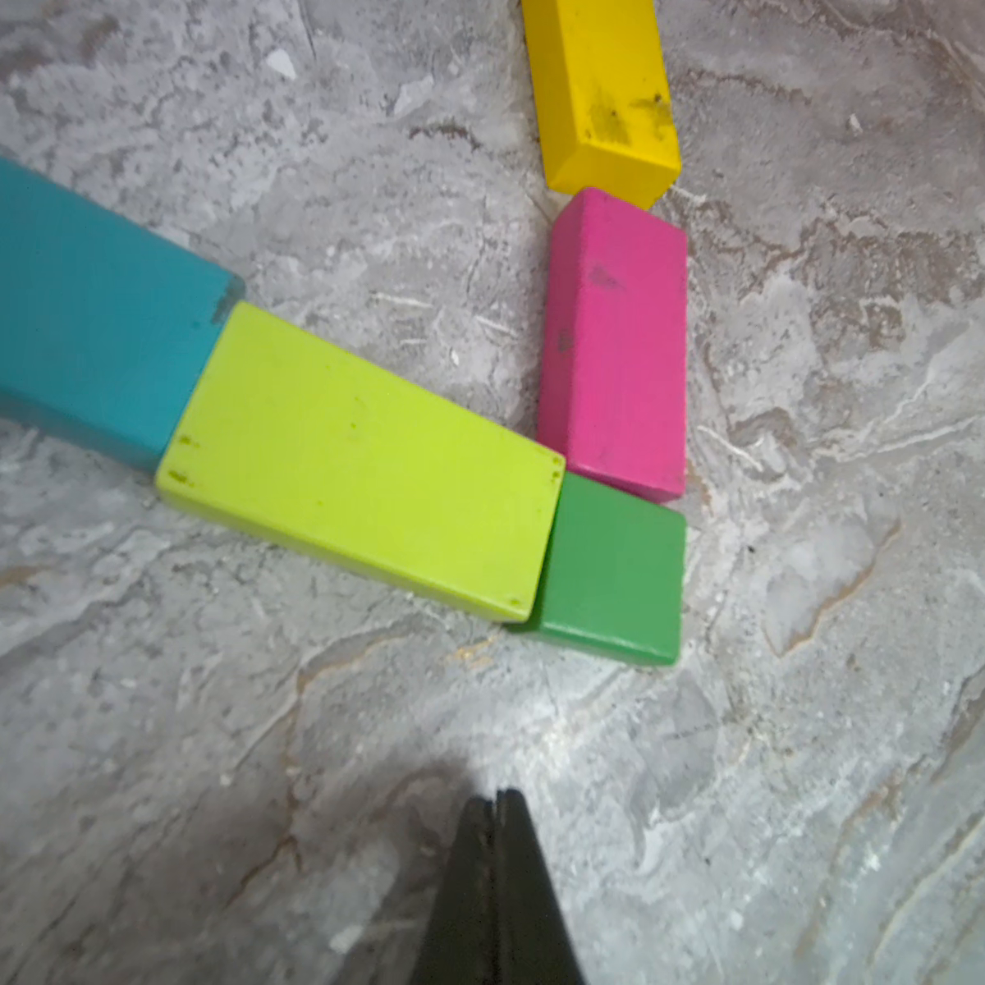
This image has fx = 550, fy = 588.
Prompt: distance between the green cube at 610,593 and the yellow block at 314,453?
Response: approx. 0.056 m

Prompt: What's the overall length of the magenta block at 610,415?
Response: approx. 0.059 m

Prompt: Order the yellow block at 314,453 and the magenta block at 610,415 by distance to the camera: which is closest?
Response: the yellow block

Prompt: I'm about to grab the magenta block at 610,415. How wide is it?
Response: approx. 0.031 m

